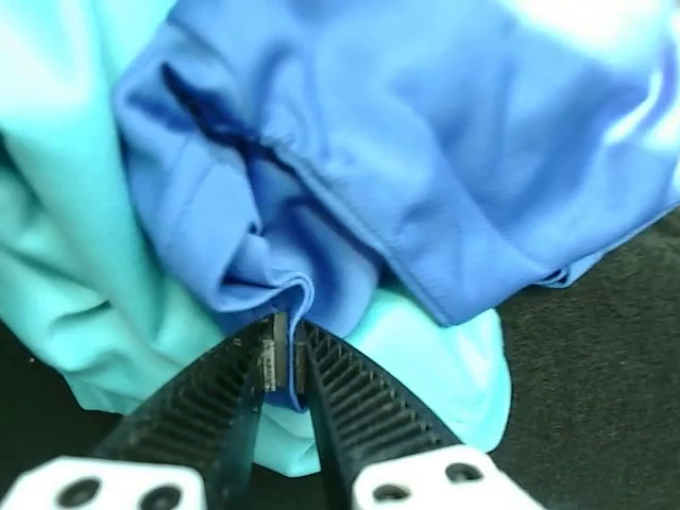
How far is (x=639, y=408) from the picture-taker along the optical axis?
7.22 inches

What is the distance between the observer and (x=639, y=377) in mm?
182

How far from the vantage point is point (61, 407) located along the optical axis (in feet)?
0.663

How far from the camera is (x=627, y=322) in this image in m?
0.178

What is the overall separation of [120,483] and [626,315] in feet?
0.575

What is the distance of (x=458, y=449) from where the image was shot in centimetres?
8.0

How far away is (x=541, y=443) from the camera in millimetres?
190

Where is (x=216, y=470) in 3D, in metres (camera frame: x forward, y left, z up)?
(0.079, 0.018, -0.036)

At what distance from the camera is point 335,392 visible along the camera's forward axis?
0.319 feet

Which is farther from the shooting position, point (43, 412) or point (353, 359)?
point (43, 412)

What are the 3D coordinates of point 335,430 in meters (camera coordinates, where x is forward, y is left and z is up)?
(0.088, -0.001, -0.033)

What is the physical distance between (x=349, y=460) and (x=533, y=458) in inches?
5.60

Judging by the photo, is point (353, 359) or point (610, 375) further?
point (610, 375)

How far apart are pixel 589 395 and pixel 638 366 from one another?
0.82 inches

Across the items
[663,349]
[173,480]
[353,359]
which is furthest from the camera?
[663,349]

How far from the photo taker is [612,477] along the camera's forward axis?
190 millimetres
